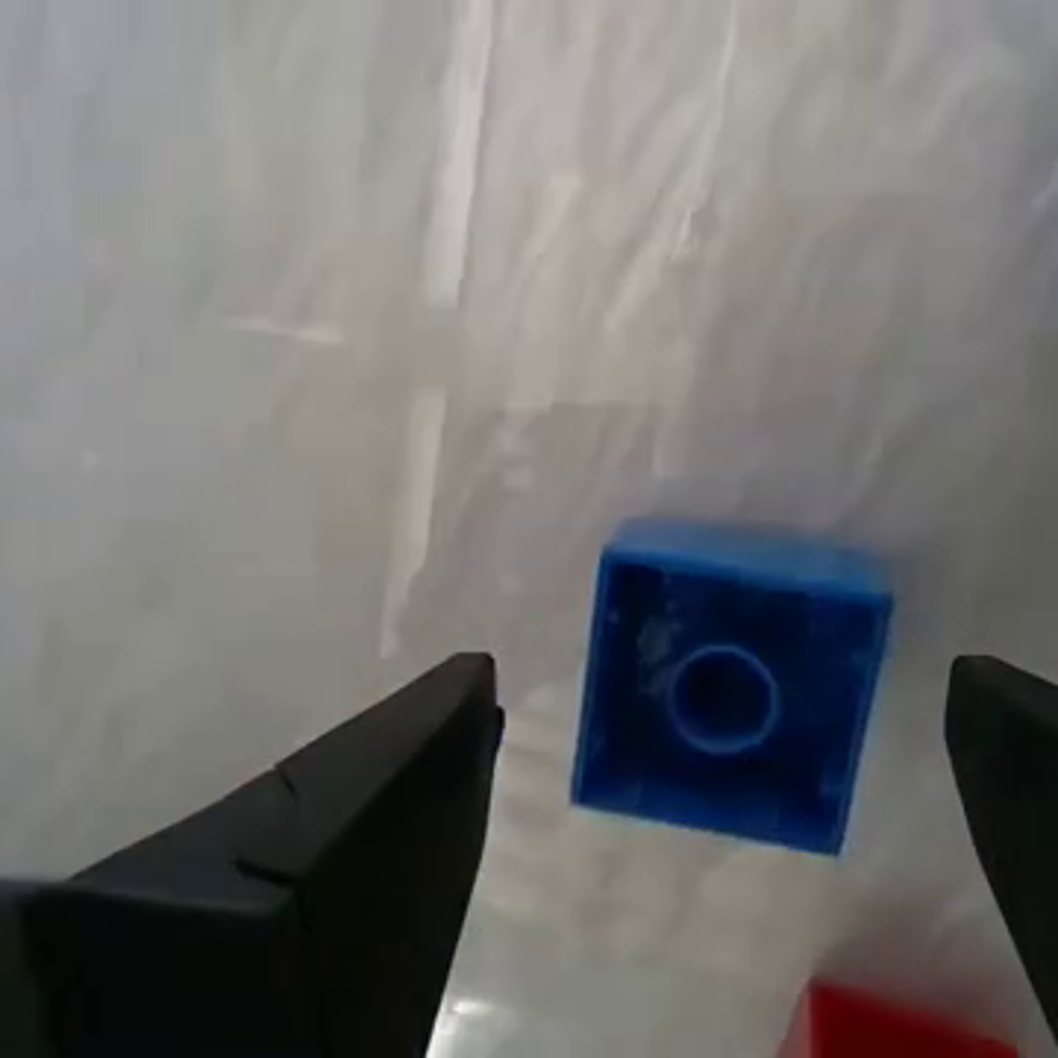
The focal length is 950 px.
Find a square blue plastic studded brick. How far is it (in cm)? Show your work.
Pixel: (739, 612)
Opposite edges: (589, 653), (869, 707)
Size in the image = √((869 − 589)² + (707 − 653)²) = 285 px
Real size ≈ 3.2 cm
Depth = focal length × real size / size in the image = 950 × 3.2 / 285 = 10.7 cm
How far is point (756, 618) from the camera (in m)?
0.106
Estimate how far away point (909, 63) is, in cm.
10.7
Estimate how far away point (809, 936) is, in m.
0.134
